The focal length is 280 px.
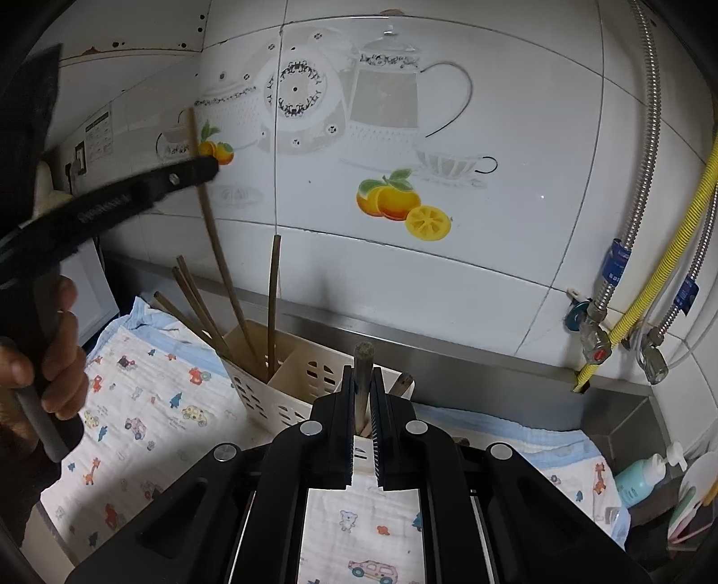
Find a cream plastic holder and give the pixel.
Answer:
(287,395)

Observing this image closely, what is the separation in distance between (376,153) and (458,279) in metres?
0.16

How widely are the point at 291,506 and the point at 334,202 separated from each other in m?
0.28

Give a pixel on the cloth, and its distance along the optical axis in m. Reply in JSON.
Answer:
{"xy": [148, 418], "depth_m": 0.303}

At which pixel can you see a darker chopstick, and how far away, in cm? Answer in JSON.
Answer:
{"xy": [362, 377], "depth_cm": 11.7}

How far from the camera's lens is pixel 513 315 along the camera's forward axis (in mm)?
292

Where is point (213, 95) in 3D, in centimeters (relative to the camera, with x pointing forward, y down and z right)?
(23.1, -25.8, -17.8)

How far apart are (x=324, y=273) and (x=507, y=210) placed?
0.22 m

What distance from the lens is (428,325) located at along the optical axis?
0.34 m

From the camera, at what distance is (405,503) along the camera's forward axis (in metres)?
0.27

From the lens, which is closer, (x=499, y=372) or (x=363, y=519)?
(x=363, y=519)

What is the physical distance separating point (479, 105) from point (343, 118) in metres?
0.13

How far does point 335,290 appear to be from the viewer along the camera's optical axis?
34.9 cm

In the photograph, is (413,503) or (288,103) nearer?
(288,103)

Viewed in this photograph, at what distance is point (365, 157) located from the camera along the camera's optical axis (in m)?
0.24

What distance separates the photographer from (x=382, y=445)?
77 millimetres

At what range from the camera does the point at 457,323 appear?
0.32m

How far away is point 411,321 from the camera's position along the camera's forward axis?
0.34 meters

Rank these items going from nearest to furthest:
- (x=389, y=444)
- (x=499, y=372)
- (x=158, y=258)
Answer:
1. (x=389, y=444)
2. (x=499, y=372)
3. (x=158, y=258)

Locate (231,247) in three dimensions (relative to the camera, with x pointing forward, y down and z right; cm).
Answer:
(35.8, -8.3, -18.1)
